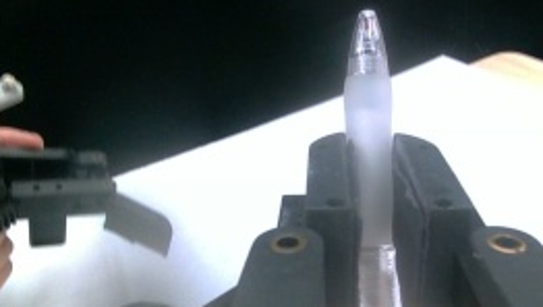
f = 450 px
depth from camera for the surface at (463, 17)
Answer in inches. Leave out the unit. 42.4
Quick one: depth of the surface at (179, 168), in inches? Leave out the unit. 17.2
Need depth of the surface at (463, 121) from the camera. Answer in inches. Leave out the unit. 15.4
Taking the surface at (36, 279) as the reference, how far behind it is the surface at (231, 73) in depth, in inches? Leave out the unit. 21.0
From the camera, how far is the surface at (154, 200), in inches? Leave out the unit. 15.8
